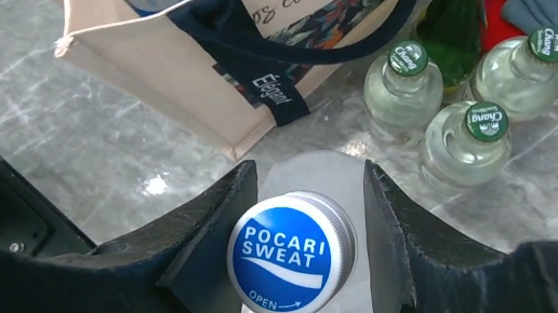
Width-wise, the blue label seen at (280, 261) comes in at 0.9 in.
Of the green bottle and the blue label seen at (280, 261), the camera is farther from the green bottle.
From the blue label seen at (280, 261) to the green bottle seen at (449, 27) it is 11.0 in.
